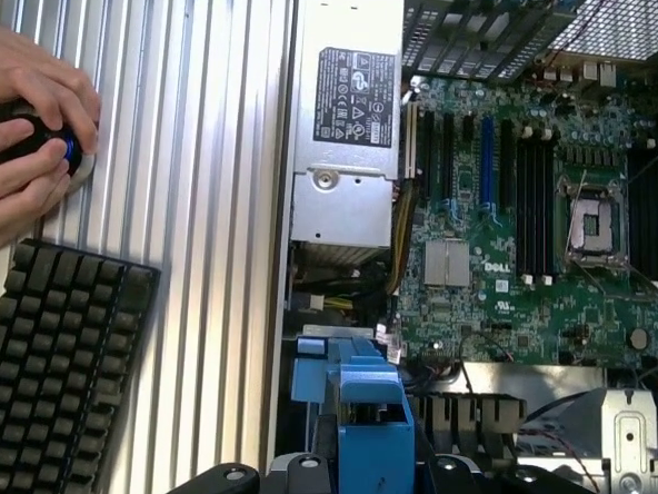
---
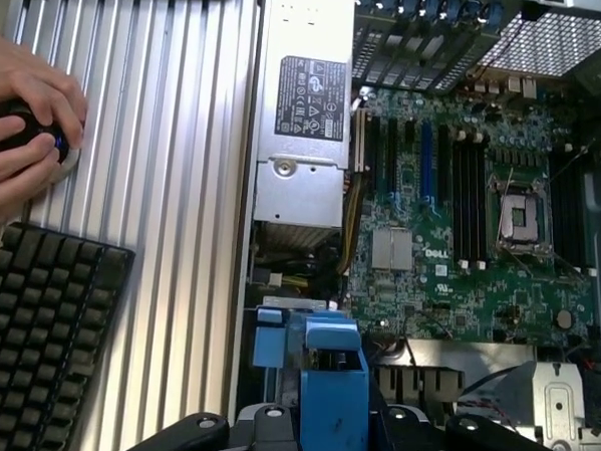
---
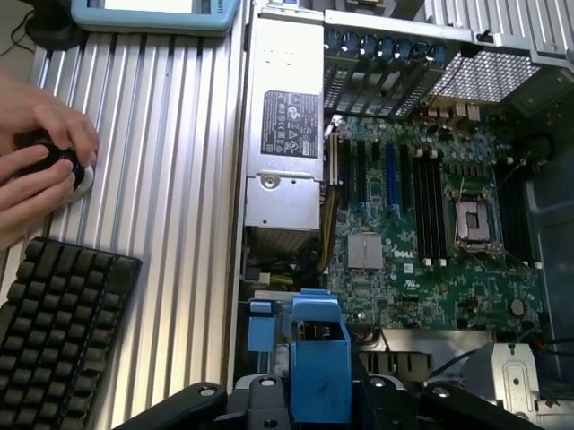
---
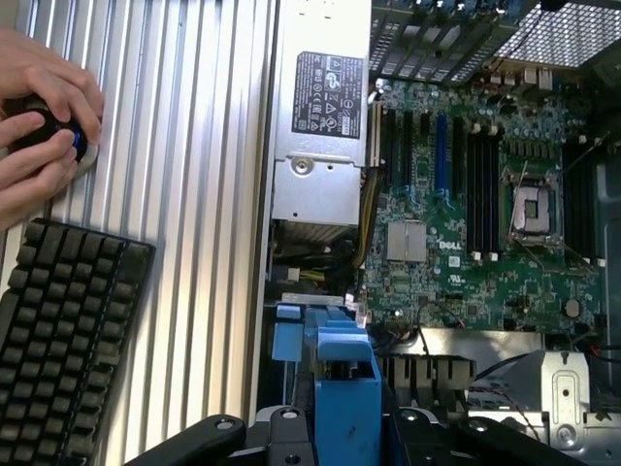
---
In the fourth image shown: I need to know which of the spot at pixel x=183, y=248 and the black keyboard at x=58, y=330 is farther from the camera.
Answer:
spot at pixel x=183, y=248
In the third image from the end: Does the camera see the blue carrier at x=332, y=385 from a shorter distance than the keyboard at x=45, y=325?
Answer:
Yep.
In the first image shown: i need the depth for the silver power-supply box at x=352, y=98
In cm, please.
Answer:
28.2
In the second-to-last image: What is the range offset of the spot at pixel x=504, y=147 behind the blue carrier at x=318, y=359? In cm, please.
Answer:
39.5
